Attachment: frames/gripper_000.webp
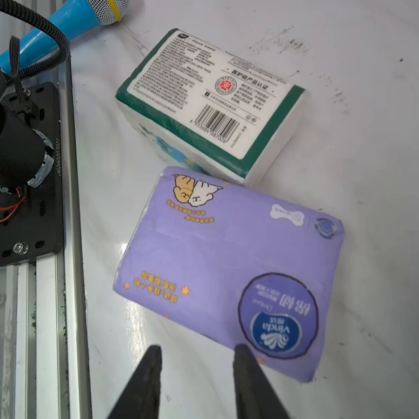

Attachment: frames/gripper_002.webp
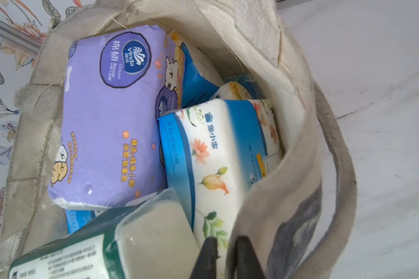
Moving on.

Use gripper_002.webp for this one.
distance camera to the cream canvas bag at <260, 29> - 13.3 cm
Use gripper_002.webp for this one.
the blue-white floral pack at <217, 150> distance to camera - 15.0 cm
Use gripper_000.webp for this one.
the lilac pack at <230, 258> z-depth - 16.3 cm
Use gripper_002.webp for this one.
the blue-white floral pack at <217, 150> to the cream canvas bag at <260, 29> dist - 7.4 cm
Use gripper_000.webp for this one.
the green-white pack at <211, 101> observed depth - 20.0 cm
